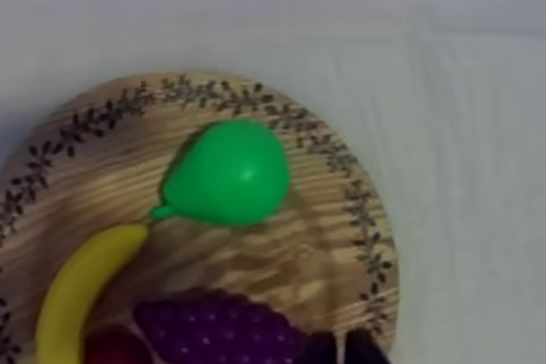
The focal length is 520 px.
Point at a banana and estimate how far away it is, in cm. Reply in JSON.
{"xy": [71, 318], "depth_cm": 30.9}
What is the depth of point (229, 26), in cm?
38.0
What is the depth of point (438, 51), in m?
0.45
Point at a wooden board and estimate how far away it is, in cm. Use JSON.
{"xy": [318, 255], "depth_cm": 40.9}
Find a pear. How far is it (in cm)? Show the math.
Pixel: (228, 175)
Edge pixels: (218, 223), (228, 120)
Span in the image = √((228 − 218)² + (223 − 120)²) = 103 px
Real span ≈ 7.0 cm
Depth = focal length × real span / span in the image = 520 × 7.0 / 103 = 35.3 cm
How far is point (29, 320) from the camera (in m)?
0.32
